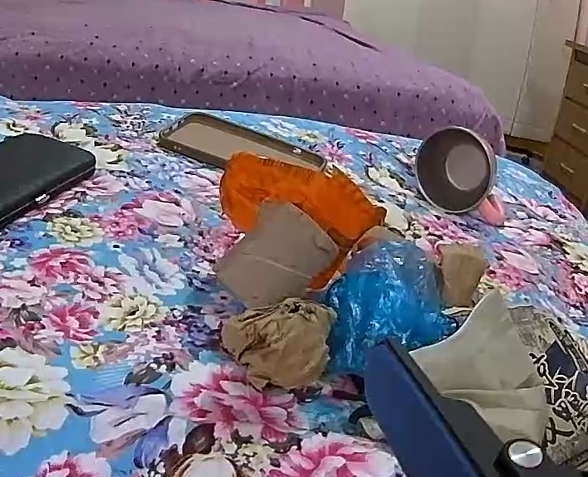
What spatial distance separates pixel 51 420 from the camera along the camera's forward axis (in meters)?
0.179

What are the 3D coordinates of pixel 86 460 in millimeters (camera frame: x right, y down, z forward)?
(-74, 88, 173)

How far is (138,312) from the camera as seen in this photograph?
0.860 ft

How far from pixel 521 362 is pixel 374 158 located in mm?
327

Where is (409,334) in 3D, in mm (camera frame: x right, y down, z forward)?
(56, 45, 235)

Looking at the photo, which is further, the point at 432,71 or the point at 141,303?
the point at 432,71

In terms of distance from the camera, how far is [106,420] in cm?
18.7

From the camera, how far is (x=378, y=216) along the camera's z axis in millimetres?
297

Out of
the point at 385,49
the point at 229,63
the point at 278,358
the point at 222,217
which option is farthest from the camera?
the point at 385,49

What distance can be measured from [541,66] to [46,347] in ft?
10.408

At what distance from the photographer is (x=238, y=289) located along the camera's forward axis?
0.835 ft

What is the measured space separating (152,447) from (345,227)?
15.3cm

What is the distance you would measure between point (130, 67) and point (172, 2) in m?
1.250

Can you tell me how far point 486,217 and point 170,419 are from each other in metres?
0.369

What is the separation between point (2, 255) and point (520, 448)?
0.927 ft

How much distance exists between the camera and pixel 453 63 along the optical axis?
2598 mm

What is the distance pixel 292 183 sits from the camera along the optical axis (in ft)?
0.900

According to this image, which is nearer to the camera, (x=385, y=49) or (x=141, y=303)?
(x=141, y=303)

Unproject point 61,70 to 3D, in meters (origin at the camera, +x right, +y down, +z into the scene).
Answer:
(-0.475, -0.355, 0.954)

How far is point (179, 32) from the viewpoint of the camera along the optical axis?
3.957 feet

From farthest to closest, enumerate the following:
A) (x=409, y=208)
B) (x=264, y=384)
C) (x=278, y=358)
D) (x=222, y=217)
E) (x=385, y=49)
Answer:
(x=385, y=49) > (x=409, y=208) > (x=222, y=217) > (x=264, y=384) > (x=278, y=358)

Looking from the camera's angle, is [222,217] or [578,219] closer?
[222,217]

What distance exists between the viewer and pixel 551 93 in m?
2.812
